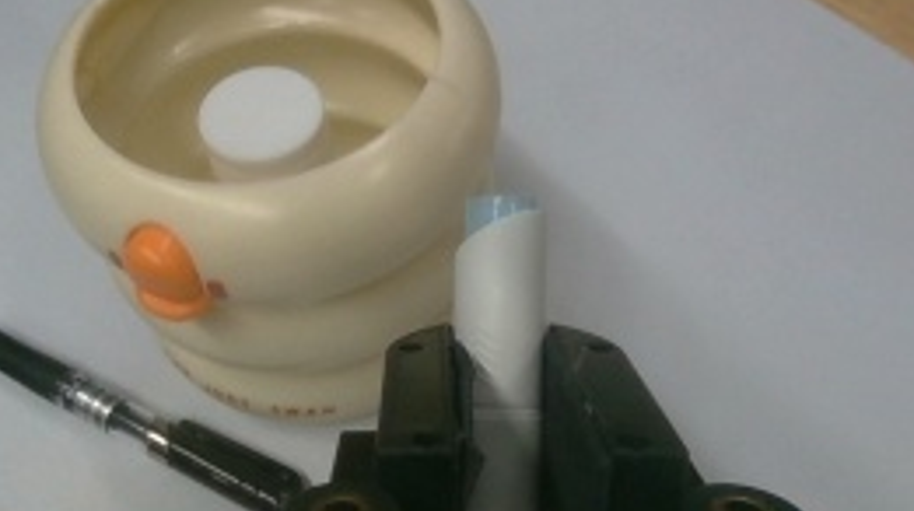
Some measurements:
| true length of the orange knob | 1.9 cm |
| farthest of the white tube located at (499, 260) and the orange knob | the orange knob |
